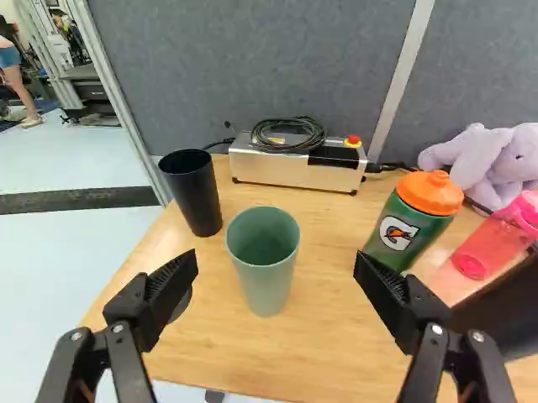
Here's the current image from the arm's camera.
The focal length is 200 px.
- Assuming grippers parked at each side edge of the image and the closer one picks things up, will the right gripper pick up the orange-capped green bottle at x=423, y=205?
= yes
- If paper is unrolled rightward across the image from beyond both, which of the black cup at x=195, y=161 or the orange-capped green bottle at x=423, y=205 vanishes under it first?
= the black cup
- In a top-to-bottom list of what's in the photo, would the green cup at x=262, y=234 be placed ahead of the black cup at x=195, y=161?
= no
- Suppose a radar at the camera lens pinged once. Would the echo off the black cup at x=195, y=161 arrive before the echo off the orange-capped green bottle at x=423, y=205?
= no
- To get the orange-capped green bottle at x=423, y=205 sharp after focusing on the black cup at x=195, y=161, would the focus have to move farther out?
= no
